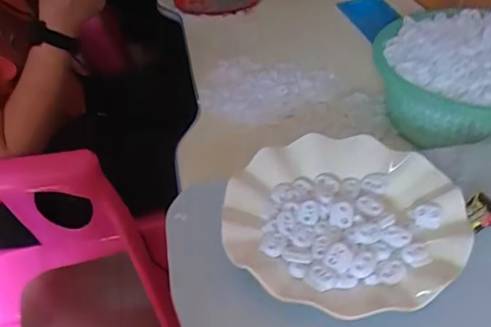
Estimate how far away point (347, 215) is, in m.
0.376
